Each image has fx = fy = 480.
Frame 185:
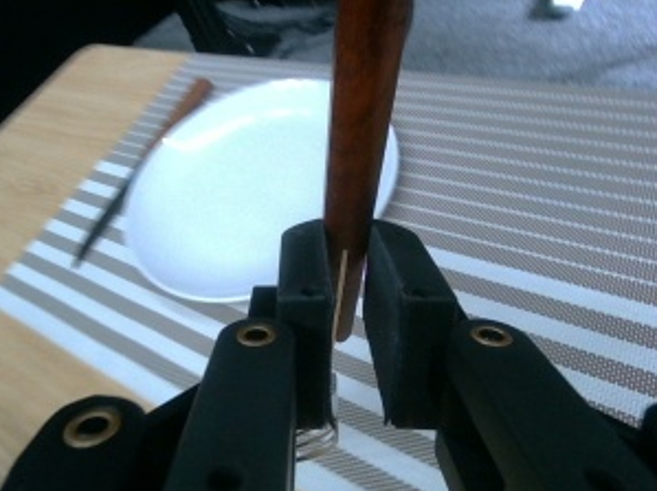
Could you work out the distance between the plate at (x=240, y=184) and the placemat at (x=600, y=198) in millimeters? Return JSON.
{"value_mm": 230}
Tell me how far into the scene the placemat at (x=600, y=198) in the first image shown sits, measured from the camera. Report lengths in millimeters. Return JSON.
{"value_mm": 277}
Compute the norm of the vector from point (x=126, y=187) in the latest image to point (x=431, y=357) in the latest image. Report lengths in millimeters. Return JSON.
{"value_mm": 367}
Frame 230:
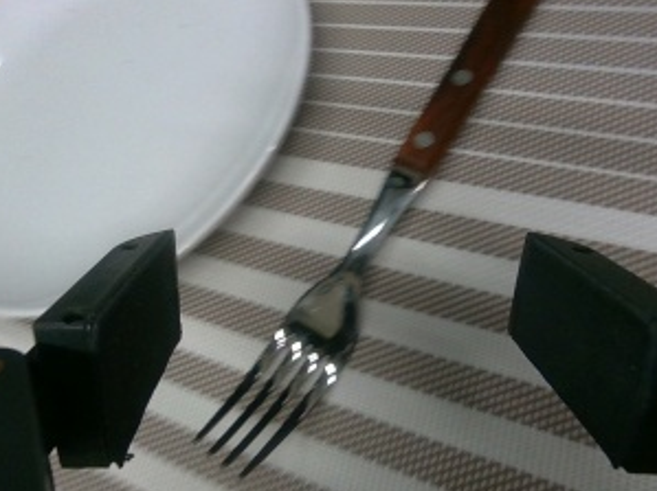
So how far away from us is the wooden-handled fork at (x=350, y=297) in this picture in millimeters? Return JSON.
{"value_mm": 153}
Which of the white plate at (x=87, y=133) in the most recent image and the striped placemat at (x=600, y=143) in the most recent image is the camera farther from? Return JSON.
{"value": "white plate"}
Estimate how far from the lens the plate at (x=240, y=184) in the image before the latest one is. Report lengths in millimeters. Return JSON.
{"value_mm": 349}
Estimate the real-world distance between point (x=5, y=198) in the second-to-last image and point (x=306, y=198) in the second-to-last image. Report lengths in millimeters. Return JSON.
{"value_mm": 306}
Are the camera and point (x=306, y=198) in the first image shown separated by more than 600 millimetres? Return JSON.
{"value": false}
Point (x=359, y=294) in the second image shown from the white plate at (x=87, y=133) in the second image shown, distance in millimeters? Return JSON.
{"value_mm": 142}
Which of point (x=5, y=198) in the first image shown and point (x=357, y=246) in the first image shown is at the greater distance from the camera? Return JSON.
{"value": "point (x=5, y=198) in the first image shown"}
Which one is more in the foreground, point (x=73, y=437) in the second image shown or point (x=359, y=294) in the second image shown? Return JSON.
{"value": "point (x=73, y=437) in the second image shown"}
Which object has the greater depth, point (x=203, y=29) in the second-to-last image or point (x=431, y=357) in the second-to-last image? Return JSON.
{"value": "point (x=203, y=29) in the second-to-last image"}
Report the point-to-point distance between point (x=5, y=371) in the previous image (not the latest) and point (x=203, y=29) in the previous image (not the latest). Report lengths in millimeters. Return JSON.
{"value_mm": 1172}
